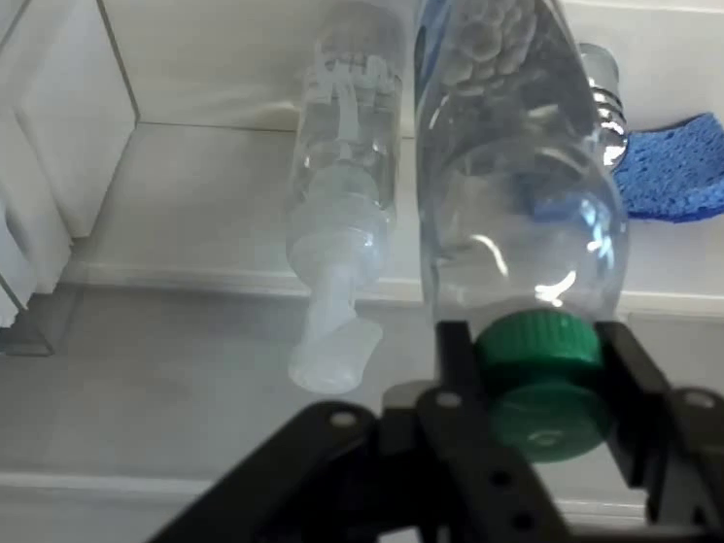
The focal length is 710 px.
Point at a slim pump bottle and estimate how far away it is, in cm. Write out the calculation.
Location: (346, 174)
Edges: (288, 193), (394, 202)
Apparent span = √((394 - 288)² + (202 - 193)²) = 106 px
Physical span ≈ 4.5 cm
Distance = focal length · physical span / apparent span = 710 · 4.5 / 106 = 30.1 cm
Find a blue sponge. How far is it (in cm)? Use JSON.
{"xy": [685, 169], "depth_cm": 36.5}
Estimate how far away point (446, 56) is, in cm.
20.8
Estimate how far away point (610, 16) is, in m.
0.347
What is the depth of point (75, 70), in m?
0.317
